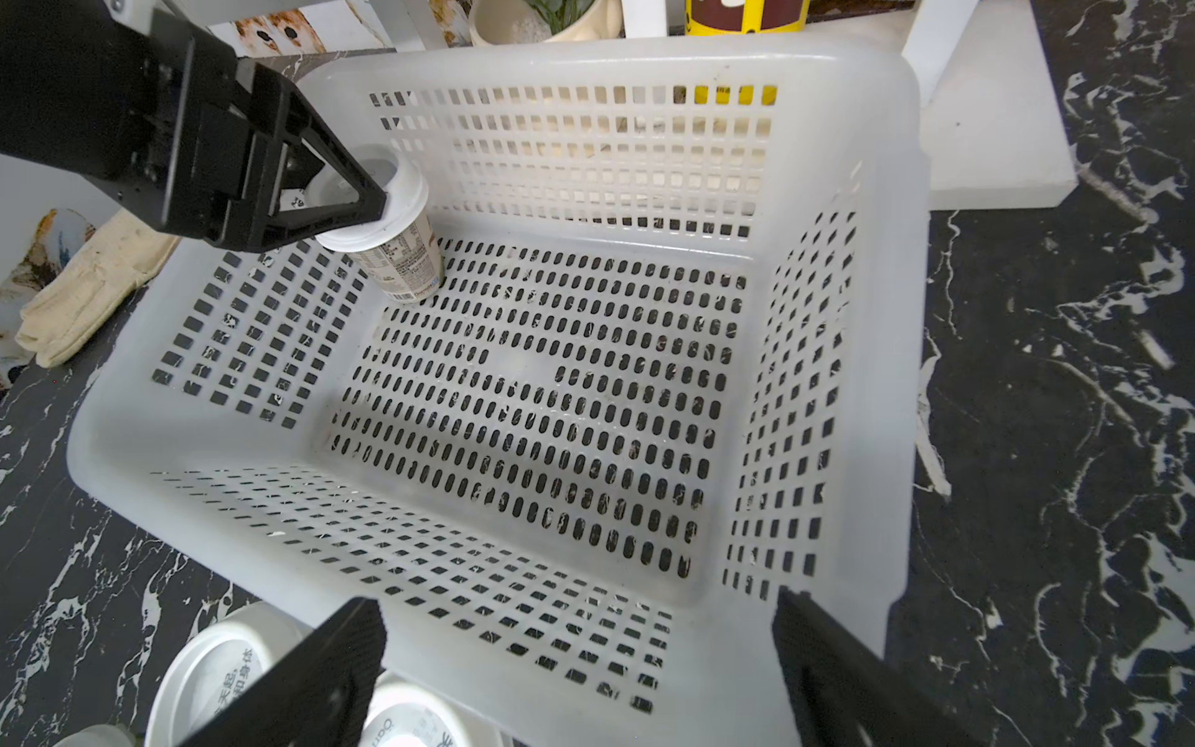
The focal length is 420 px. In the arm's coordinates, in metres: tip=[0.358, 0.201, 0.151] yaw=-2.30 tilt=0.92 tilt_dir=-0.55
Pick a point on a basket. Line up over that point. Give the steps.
Basket: at (566, 457)
Spot straight below the gripper: (636, 603)
Gap right in the image ≈ -0.040 m
Gap up in the image ≈ 0.072 m
Image right, in the arm's axes = (cos(yaw), sin(yaw)) = (cos(-2.30), sin(-2.30)) = (-0.666, -0.746)
Image up, in the arm's axes = (-sin(yaw), cos(yaw)) = (0.746, -0.666)
Move = gap right × image right + gap up × image up = -0.040 × (-0.666, -0.746) + 0.072 × (0.746, -0.666) = (0.080, -0.018) m
New position = tip + move = (0.358, 0.201) + (0.080, -0.018) = (0.438, 0.183) m
Distance to move = √(0.080² + (-0.018)²) = 0.082 m
Lined up to begin with (within 0.02 m)? 0.082 ≥ 0.02, so no
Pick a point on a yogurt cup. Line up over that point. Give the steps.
Yogurt cup: at (392, 247)
Spot straight below the gripper: (636, 603)
Gap right in the image ≈ -0.142 m
Gap up in the image ≈ 0.191 m
Image right, in the arm's axes = (cos(yaw), sin(yaw)) = (cos(-2.30), sin(-2.30)) = (-0.666, -0.746)
Image up, in the arm's axes = (-sin(yaw), cos(yaw)) = (0.746, -0.666)
Move = gap right × image right + gap up × image up = -0.142 × (-0.666, -0.746) + 0.191 × (0.746, -0.666) = (0.237, -0.021) m
New position = tip + move = (0.358, 0.201) + (0.237, -0.021) = (0.595, 0.180) m
Distance to move = √(0.237² + (-0.021)²) = 0.238 m
Lined up to begin with (within 0.02 m)? 0.238 ≥ 0.02, so no
